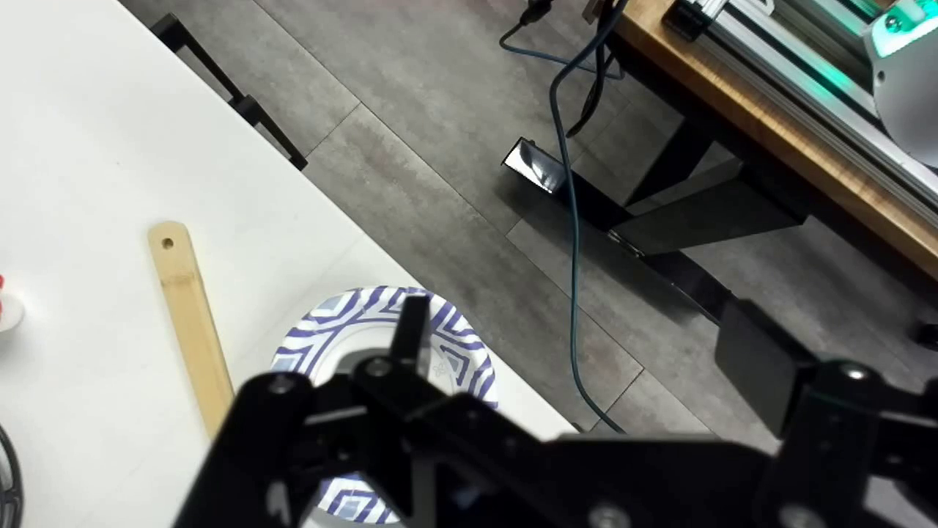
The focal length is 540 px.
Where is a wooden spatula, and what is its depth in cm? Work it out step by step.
Location: (191, 326)
Opposite edges: (174, 334), (214, 322)
Span in the image = √((214 − 174)² + (334 − 322)²) = 42 px
True span ≈ 2.7 cm
Distance = focal length × true span / span in the image = 540 × 2.7 / 42 = 34.7 cm
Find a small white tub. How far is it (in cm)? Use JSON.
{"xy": [9, 313], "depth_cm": 35.3}
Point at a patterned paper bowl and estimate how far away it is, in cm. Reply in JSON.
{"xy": [337, 312], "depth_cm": 34.9}
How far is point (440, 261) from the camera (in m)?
1.25
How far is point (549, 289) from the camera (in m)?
1.27
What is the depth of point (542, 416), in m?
0.39
